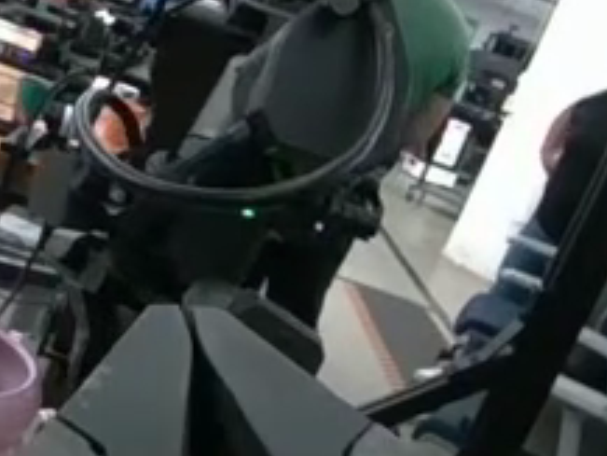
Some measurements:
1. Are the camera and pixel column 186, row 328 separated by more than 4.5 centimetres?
Yes
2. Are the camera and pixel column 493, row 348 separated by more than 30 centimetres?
Yes
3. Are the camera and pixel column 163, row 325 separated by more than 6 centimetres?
Yes
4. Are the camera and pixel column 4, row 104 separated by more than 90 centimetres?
Yes
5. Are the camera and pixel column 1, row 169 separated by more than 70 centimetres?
Yes
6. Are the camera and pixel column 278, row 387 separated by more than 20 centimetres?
No
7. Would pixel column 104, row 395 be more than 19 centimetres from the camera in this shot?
No
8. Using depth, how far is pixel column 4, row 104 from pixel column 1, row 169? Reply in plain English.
The Euclidean distance from pixel column 4, row 104 to pixel column 1, row 169 measures 35.4 centimetres.
